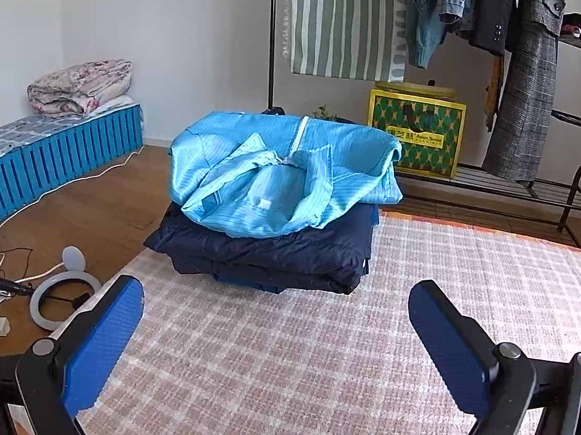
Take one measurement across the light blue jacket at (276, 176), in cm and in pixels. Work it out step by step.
Actual size ~ 30.9 cm
Edges: (171, 173), (396, 180)
Size in pixels = sqrt((396 - 171)**2 + (180 - 173)**2) = 225 px
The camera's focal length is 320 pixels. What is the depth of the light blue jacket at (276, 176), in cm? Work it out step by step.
Distance = focal length * actual size / size in pixels = 320 * 30.9 / 225 = 43.9 cm
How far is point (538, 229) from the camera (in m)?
1.053
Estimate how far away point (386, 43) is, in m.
0.968
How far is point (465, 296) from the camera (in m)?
0.408
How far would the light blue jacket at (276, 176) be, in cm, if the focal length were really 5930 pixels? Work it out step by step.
Distance = focal length * actual size / size in pixels = 5930 * 30.9 / 225 = 814.4 cm
